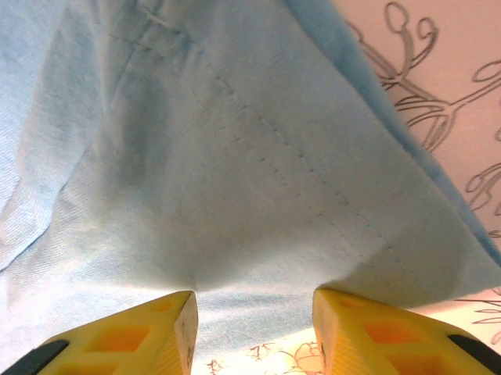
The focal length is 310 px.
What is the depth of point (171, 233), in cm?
8.4
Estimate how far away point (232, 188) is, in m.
0.074
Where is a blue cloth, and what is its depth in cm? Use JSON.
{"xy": [216, 148], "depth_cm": 7.1}
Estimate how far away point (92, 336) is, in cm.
6.5
